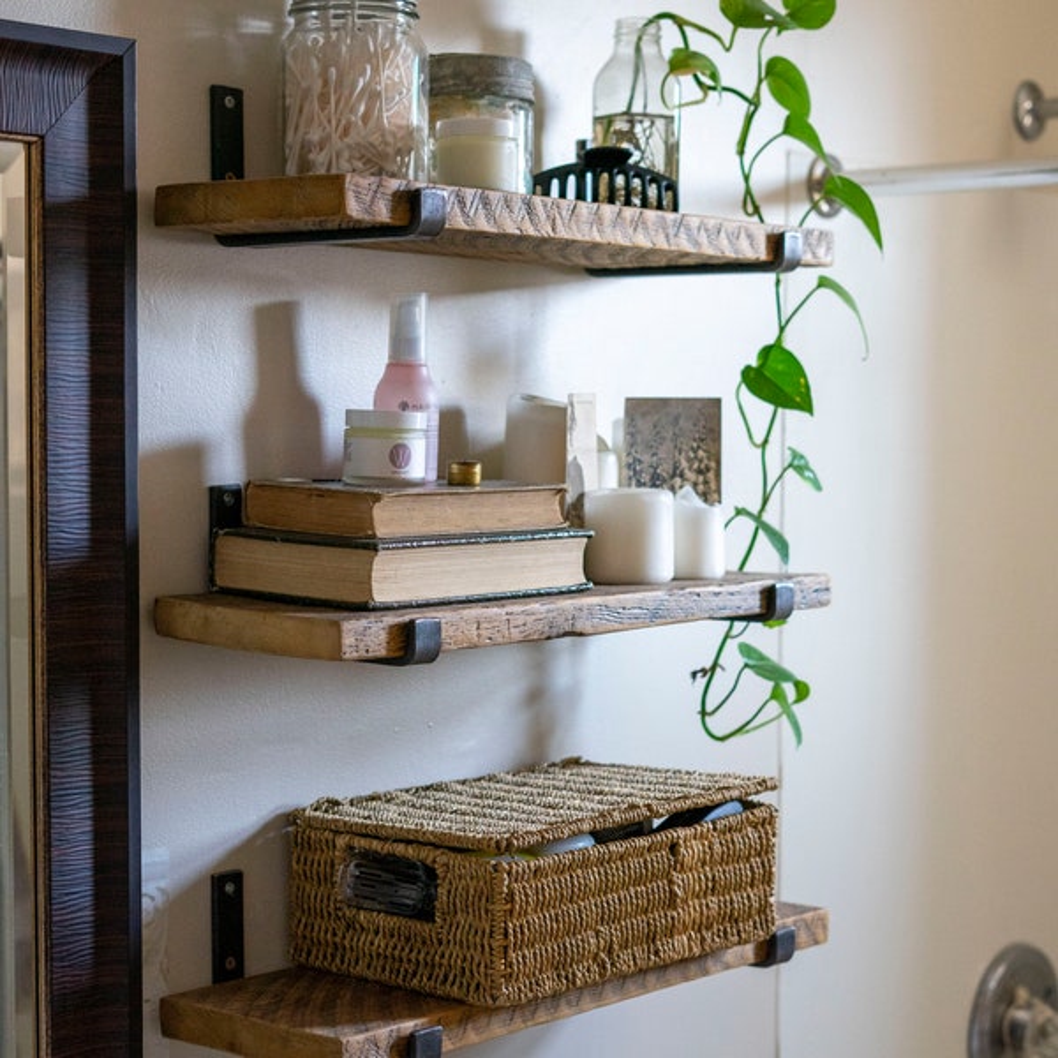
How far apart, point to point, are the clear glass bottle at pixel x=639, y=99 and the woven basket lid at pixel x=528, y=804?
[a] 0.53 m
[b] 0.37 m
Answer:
a
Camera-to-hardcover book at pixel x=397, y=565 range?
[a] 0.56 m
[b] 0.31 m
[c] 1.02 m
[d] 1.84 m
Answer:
d
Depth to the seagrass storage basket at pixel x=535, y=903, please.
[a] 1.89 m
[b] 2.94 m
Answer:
a
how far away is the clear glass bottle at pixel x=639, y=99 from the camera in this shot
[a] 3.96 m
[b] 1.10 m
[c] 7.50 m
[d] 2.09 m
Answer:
d
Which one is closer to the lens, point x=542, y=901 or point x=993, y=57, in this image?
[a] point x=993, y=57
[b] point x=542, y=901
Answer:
b
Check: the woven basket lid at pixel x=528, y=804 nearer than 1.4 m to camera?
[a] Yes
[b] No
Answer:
b
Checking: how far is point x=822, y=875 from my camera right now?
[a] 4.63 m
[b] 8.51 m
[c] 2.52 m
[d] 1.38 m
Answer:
c
